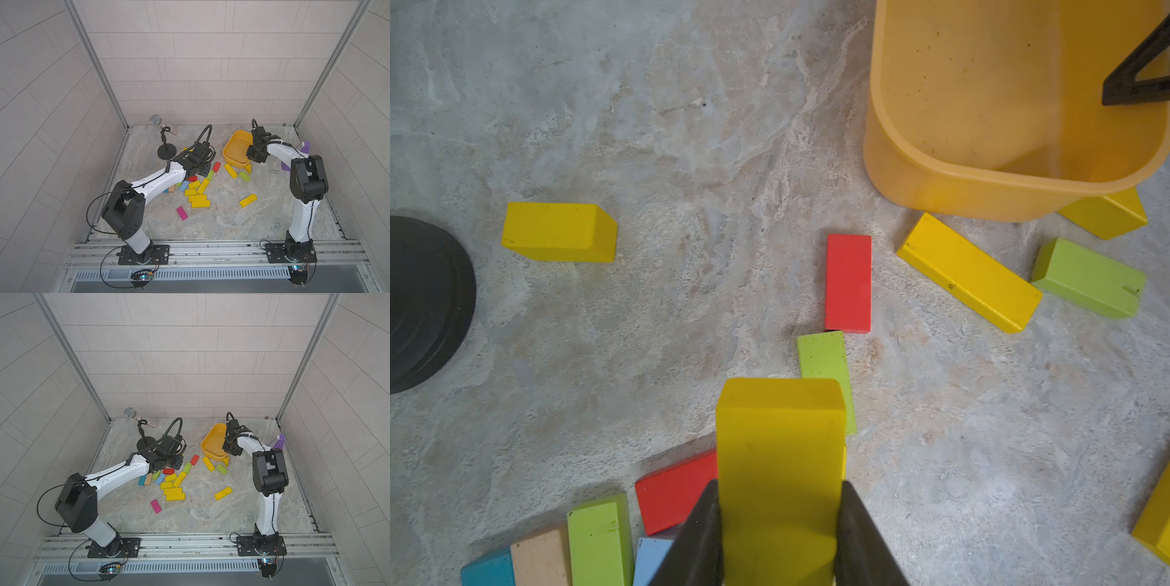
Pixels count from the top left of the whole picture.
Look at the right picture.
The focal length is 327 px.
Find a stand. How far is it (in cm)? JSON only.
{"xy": [403, 303], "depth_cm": 20.2}
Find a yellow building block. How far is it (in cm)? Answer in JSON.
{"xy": [779, 448], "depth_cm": 7.7}
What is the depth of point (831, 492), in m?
0.079
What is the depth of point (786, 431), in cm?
7.6
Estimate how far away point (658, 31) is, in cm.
24.8
